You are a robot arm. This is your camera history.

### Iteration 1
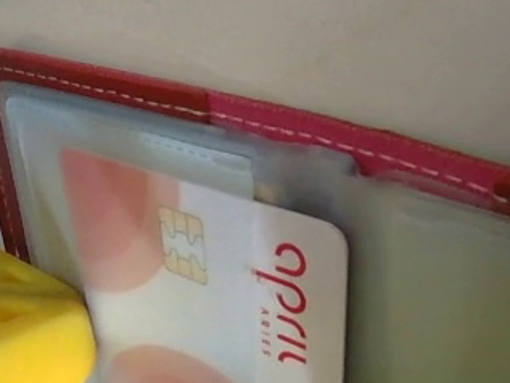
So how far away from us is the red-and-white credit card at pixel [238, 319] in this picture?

It's roughly 9.3 centimeters from the lens.

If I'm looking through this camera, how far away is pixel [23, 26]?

Pixel [23, 26] sits about 11.5 centimeters away.

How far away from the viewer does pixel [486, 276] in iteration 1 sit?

That's 7.0 centimeters.


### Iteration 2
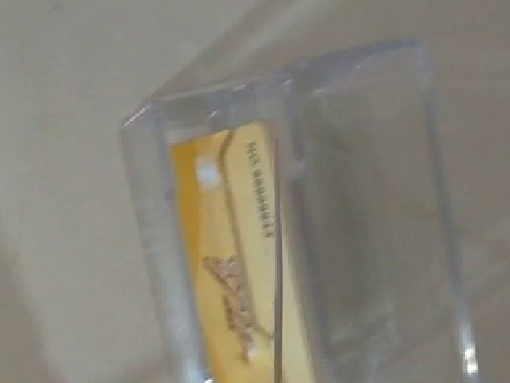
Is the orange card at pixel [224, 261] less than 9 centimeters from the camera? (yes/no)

no

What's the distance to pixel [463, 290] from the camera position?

I'd say 20.9 centimeters.

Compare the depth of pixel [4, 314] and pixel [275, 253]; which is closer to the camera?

Pixel [275, 253] is closer.

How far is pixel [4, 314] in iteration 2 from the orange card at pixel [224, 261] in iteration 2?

Roughly 8.3 centimeters in a straight line.

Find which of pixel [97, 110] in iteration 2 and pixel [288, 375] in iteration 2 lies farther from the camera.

I think pixel [97, 110] in iteration 2.

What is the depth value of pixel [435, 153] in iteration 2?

It's about 20.8 centimeters away.

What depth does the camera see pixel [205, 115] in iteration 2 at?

It's roughly 19.1 centimeters from the lens.

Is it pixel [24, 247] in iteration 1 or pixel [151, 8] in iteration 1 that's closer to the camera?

It looks like pixel [151, 8] in iteration 1 is nearer.

